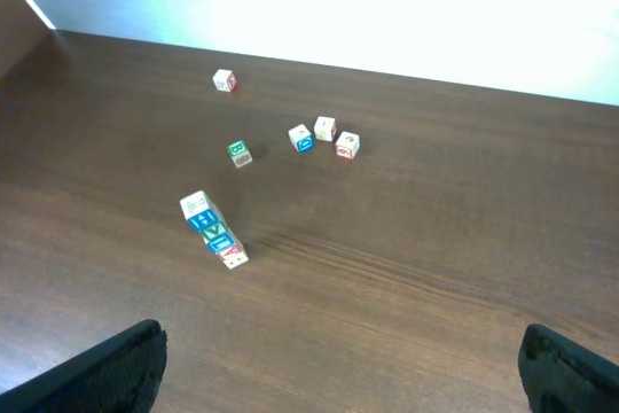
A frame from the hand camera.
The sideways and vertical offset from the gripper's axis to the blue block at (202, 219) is 0.166 m left and 0.126 m down.
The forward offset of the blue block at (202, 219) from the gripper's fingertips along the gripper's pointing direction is 0.319 m.
